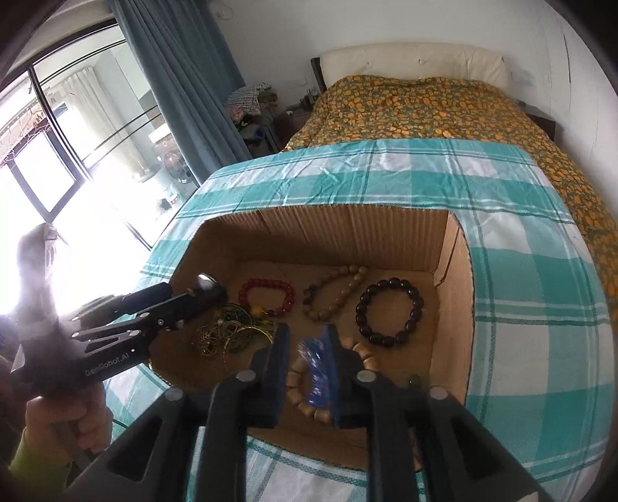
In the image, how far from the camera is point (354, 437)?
0.541 ft

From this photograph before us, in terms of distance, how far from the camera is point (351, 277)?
0.887 feet

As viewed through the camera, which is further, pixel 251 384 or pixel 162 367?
pixel 162 367

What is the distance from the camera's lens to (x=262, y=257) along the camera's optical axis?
323mm

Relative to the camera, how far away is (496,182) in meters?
0.285

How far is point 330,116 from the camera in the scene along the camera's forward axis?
145.8 centimetres

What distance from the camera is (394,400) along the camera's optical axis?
0.062 meters

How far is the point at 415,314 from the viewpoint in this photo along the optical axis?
0.204 m

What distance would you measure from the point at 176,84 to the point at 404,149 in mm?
1649

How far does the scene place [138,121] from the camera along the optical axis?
176.8 centimetres

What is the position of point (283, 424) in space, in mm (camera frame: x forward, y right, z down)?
(190, -20, 150)

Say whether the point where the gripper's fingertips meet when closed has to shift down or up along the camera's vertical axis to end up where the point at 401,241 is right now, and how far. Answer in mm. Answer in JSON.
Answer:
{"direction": "up", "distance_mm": 62}

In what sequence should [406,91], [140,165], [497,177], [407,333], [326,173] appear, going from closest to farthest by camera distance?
[407,333], [497,177], [326,173], [406,91], [140,165]

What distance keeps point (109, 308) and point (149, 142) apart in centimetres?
296.4

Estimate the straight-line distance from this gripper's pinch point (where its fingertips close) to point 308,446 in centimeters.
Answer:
8.2

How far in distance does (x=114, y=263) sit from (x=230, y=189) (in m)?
2.152

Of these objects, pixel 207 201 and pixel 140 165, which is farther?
pixel 140 165

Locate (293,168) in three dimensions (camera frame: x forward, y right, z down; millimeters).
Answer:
(497, -24, -220)

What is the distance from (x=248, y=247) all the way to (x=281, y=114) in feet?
7.452

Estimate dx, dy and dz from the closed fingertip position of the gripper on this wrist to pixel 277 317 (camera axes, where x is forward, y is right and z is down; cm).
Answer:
(14.0, -3.3, 2.1)

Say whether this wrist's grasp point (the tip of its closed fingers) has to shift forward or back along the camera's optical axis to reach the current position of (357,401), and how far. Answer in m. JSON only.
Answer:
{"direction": "back", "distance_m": 0.061}

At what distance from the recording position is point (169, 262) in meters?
0.433

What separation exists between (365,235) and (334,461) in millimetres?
196

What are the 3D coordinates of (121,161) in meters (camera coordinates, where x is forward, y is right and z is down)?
(2.052, -2.248, -1.298)

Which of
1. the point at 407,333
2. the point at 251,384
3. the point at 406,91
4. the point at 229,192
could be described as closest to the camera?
the point at 251,384

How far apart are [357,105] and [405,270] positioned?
1667 millimetres

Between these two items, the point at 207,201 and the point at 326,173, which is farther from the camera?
the point at 207,201
